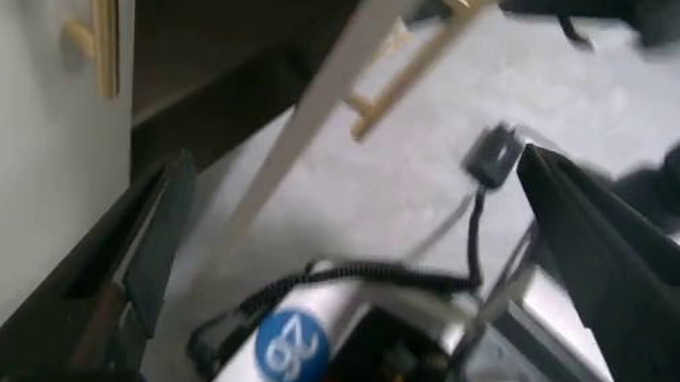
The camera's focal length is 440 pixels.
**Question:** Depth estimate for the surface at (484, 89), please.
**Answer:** 138.2 centimeters

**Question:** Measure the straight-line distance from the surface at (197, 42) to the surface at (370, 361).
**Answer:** 45.9 centimeters

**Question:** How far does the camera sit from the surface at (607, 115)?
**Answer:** 172.4 centimeters

